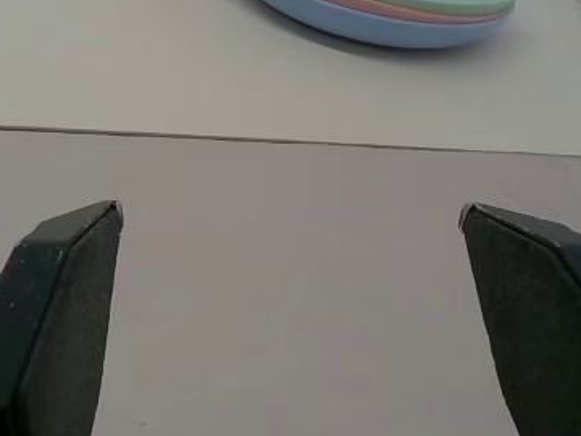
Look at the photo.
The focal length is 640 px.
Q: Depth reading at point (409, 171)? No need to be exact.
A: 11 inches
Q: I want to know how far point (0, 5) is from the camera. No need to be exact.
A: 13 inches
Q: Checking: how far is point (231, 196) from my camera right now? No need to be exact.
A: 10 inches
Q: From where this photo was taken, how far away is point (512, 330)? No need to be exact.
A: 4 inches
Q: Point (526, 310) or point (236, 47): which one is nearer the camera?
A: point (526, 310)
